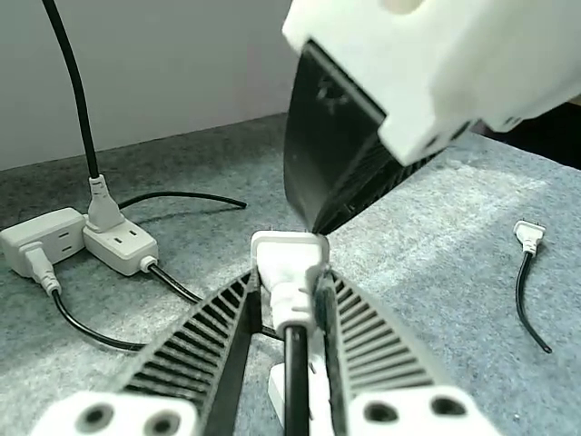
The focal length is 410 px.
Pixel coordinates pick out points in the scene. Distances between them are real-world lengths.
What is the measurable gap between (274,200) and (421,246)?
5.84 inches

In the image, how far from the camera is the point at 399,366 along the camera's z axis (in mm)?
87

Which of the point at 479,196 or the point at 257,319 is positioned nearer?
the point at 257,319

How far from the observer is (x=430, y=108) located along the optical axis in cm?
8.2

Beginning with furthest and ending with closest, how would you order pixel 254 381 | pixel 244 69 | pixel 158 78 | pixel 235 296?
pixel 244 69
pixel 158 78
pixel 254 381
pixel 235 296

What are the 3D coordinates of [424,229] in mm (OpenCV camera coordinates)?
(127, 10, 391)

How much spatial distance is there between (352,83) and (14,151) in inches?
16.37

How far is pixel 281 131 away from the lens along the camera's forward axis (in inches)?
23.68

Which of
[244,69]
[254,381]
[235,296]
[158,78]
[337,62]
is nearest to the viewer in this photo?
[337,62]

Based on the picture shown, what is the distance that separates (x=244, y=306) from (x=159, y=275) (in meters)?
0.190

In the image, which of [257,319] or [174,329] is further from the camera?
[257,319]

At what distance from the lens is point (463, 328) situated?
11.03 inches

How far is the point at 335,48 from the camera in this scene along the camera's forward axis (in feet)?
0.281

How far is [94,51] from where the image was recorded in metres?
0.401

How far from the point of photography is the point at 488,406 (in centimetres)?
22.8

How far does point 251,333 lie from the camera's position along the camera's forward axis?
12.2 cm

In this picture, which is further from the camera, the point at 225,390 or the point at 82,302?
the point at 82,302

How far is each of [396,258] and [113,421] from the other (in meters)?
0.299

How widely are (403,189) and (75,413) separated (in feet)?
1.414

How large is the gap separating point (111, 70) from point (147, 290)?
255 millimetres

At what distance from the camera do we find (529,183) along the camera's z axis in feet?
1.688

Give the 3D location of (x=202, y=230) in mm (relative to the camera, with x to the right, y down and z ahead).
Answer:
(-76, 10, 355)

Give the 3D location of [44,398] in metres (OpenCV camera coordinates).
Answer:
(-0.125, 0.091, 0.208)
